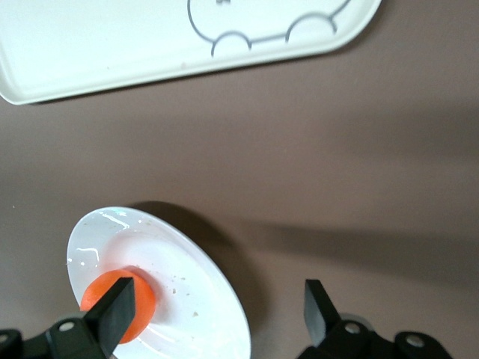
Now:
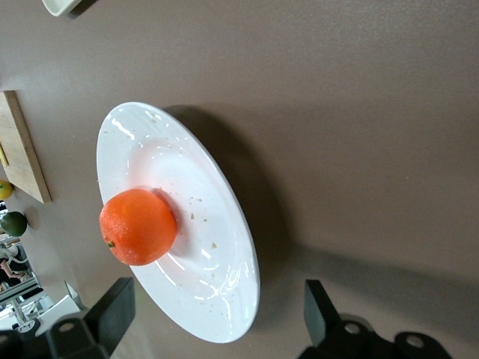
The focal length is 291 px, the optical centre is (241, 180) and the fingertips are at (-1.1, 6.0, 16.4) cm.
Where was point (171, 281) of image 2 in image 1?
[150, 348]
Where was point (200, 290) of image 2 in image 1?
[182, 353]
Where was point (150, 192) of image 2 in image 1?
[129, 271]
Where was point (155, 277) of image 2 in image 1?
[133, 348]
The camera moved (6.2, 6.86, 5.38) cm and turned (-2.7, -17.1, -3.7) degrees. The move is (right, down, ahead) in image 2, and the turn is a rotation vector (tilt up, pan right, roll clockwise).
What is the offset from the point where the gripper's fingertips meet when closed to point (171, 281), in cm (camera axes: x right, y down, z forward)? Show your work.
In image 1: (150, 348)
Lens distortion: small
With the camera's turn undone = (150, 348) rotated by (2.7, 17.1, 3.7) degrees = (231, 319)
Shift in x = 231 − 171 = 60 px
Pixels from centre = 231 − 241 = -10 px
Depth = (focal length × move right − pixels from centre × move ahead) ÷ shift = (291 × 6.2 − (-10) × 5.38) ÷ 60 = (1804.2 − (-53.8)) ÷ 60 = 1858 ÷ 60 = 31.0 cm
Right of the camera = (x − centre x) × depth ÷ focal length = (171 − 241) × 31.0 ÷ 291 = -7.5 cm
Down from the camera = (y − centre y) × depth ÷ focal length = (281 − 180) × 31.0 ÷ 291 = 10.8 cm
From the fingertips = (right, down, depth) − fingertips = (-7.5, 10.8, 31.0) − (-1.1, 6.0, 16.4) = (-6.4, 4.8, 14.6) cm
Is that point where the fingertips would close? no
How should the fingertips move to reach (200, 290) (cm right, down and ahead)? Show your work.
In image 1: (182, 353)
Lens distortion: small
With the camera's turn undone = (182, 353) rotated by (2.7, 17.1, 3.7) degrees = (260, 330)
Shift in x = 260 − 200 = 60 px
Pixels from centre = 260 − 241 = 19 px
Depth = (focal length × move right − pixels from centre × move ahead) ÷ shift = (291 × 6.2 − 19 × 5.38) ÷ 60 = (1804.2 − 102.22) ÷ 60 = 1701.98 ÷ 60 = 28.4 cm
Right of the camera = (x − centre x) × depth ÷ focal length = (200 − 241) × 28.4 ÷ 291 = -4.0 cm
Down from the camera = (y − centre y) × depth ÷ focal length = (290 − 180) × 28.4 ÷ 291 = 10.7 cm
From the fingertips = (right, down, depth) − fingertips = (-4.0, 10.7, 28.4) − (-1.1, 6.0, 16.4) = (-2.9, 4.7, 12.0) cm
Is that point where the fingertips would close? no
